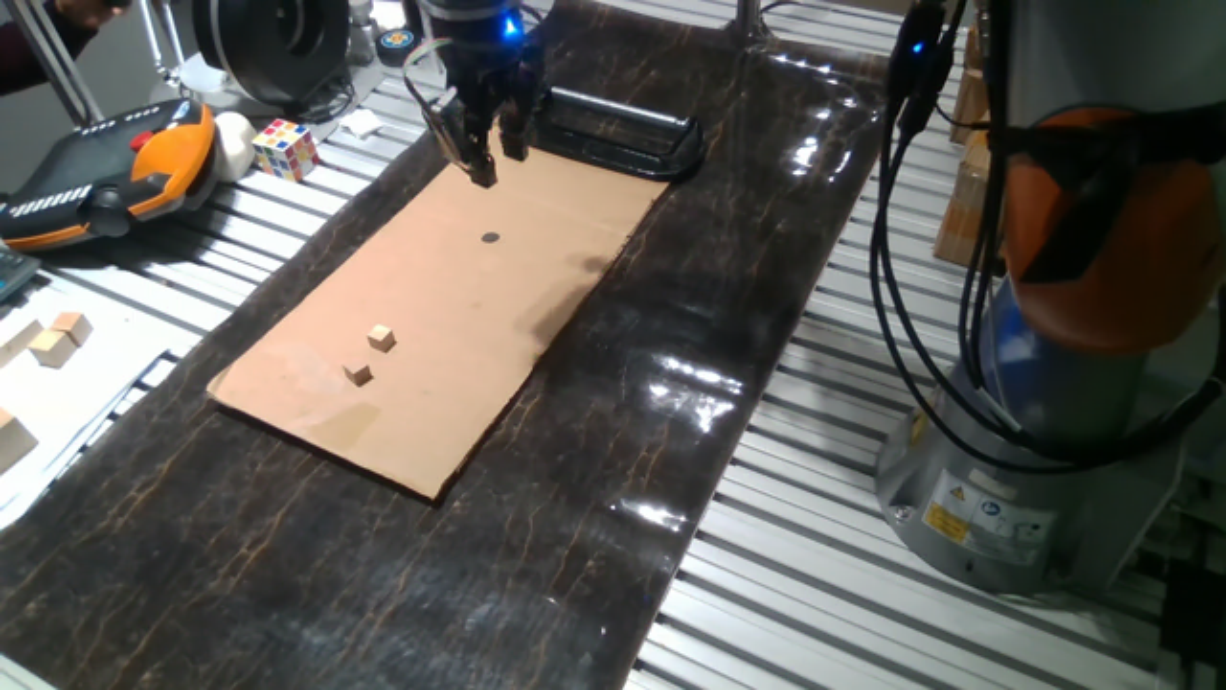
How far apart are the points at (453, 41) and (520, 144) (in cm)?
14.9
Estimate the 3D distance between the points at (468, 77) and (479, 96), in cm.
2.2
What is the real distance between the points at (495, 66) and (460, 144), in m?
0.076
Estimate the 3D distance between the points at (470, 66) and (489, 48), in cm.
2.2
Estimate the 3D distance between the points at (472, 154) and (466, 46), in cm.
10.7
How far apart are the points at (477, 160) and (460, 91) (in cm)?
7.5
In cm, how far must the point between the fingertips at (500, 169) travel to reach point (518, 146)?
2.8
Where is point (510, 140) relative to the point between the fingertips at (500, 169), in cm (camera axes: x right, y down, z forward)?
0.9, -2.8, 0.3
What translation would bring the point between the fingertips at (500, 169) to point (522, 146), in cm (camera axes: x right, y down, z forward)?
2.1, -2.2, -0.2
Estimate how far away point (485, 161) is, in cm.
80.7
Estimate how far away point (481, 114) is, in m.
0.769
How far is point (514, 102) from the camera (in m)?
0.797
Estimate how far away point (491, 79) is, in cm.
76.5
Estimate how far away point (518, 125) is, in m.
0.831
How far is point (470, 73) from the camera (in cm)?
73.1
